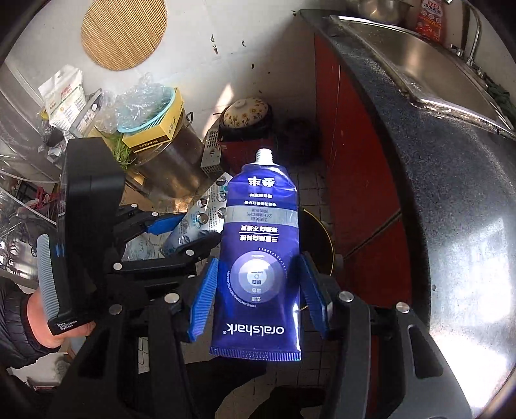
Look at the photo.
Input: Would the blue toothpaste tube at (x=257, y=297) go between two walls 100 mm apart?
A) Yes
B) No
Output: A)
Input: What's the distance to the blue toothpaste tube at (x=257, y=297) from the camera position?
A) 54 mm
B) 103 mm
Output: B)
